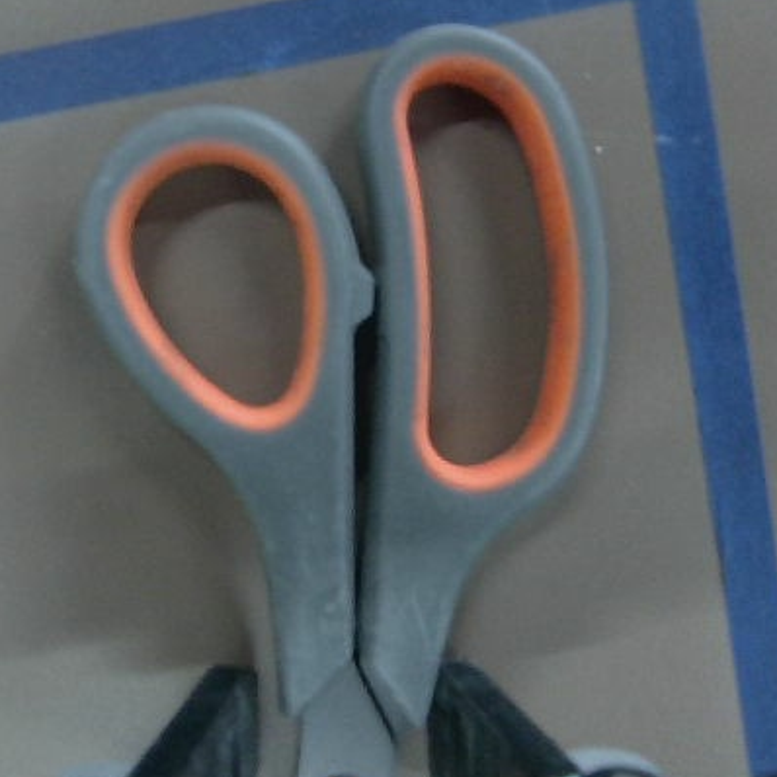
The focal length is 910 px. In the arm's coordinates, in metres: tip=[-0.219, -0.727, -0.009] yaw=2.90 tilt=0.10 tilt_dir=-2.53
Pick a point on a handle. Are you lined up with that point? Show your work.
Handle: at (436, 510)
Going straight down, the gripper lands at: (336, 713)
Offset right in the picture ≈ 0.012 m
Offset up in the picture ≈ 0.040 m
Picture right, in the arm's axes = (cos(yaw), sin(yaw)) = (cos(2.90), sin(2.90)) = (-0.971, 0.239)
Picture up, in the arm's axes = (-sin(yaw), cos(yaw)) = (-0.239, -0.971)
Move = offset right × picture right + offset up × picture up = 0.012 × (-0.971, 0.239) + 0.040 × (-0.239, -0.971) = (-0.021, -0.036) m
New position = tip + move = (-0.219, -0.727) + (-0.021, -0.036) = (-0.240, -0.763) m
Length of the move = √((-0.021)² + (-0.036)²) = 0.042 m
Lined up (within 0.02 m)? 0.042 ≥ 0.02, so no
